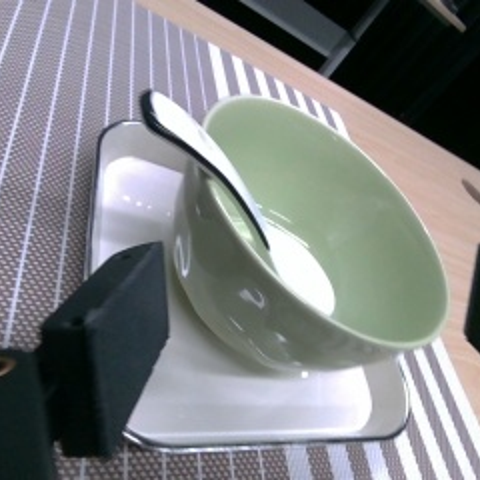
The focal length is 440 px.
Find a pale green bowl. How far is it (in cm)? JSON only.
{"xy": [341, 251], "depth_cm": 22.6}
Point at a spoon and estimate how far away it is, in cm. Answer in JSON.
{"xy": [169, 121], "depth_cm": 11.4}
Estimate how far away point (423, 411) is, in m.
0.238
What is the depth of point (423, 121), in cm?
167.7
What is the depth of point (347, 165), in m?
0.221
